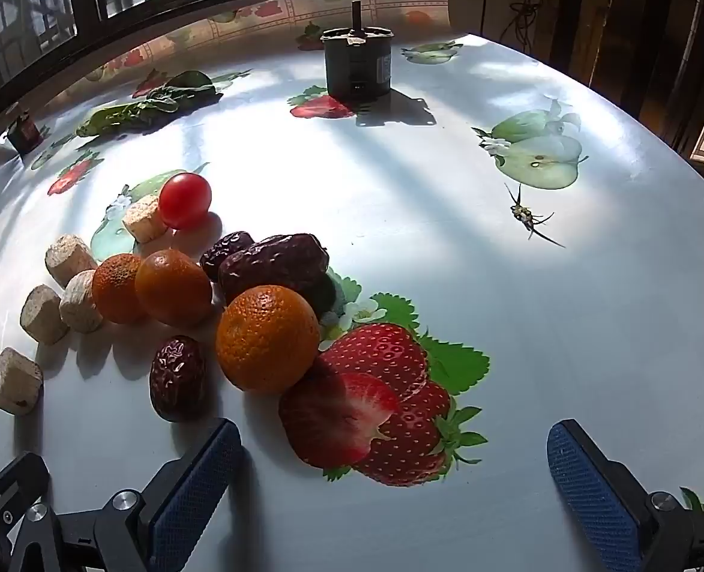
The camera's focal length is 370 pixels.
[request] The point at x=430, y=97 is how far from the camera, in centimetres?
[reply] 28.4
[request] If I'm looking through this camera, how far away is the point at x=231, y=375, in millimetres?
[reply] 106
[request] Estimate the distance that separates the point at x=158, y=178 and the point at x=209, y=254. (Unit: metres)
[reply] 0.136
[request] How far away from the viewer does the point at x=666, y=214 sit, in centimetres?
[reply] 13.7
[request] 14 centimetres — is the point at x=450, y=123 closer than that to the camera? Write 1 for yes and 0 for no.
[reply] 0
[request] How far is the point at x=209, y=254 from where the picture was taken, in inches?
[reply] 5.8
